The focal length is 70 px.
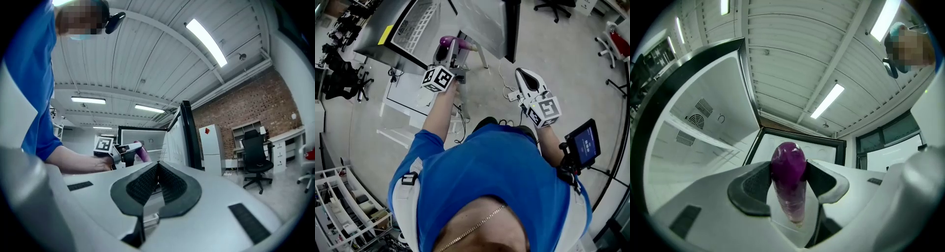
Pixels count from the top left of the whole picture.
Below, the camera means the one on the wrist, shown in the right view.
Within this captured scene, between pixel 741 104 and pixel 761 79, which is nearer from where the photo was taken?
pixel 741 104

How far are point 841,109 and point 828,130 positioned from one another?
1333 millimetres

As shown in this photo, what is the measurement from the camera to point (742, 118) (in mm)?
321

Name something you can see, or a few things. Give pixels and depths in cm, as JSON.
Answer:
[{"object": "glossy purple eggplant", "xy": [789, 182], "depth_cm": 7.3}]

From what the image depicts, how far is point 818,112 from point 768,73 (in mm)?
1697

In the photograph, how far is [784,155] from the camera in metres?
0.076

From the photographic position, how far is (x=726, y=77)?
0.426 ft

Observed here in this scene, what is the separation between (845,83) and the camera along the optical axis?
1.287m

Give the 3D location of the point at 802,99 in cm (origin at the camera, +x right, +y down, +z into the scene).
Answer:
(44.4, -76.6, 217.6)

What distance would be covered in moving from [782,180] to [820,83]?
5.807 ft

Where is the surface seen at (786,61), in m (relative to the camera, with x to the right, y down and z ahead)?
(-0.035, -1.415, 1.345)

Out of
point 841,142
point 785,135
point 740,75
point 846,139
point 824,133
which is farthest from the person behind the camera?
point 824,133

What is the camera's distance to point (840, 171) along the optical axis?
0.054 metres

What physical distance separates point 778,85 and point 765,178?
2.277 m

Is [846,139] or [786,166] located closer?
[786,166]

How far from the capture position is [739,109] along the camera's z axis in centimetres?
26.0

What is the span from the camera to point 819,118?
8.588 feet

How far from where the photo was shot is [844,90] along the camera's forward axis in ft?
4.724
